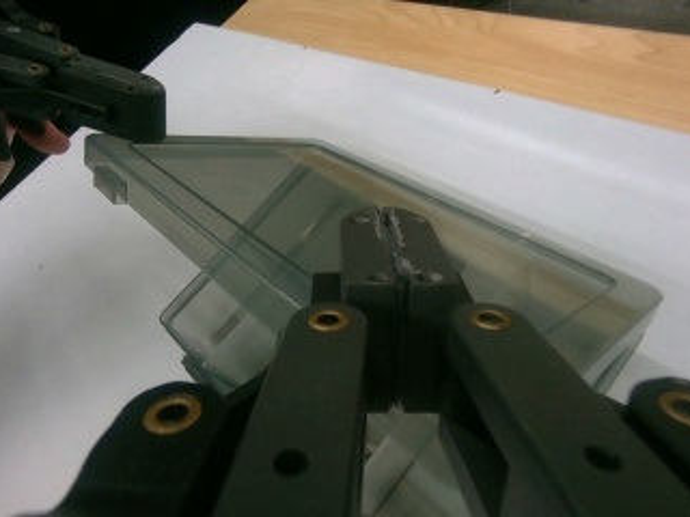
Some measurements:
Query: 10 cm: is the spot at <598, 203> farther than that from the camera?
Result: yes
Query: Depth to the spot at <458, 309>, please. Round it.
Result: Depth: 8 cm.
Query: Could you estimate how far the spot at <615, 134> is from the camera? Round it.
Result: Roughly 27 cm from the viewpoint.
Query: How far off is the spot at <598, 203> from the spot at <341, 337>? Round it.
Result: About 23 cm, straight-line.
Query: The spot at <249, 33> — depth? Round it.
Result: Looks like 54 cm.
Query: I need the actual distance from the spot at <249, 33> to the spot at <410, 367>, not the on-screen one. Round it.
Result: I'd say 54 cm.
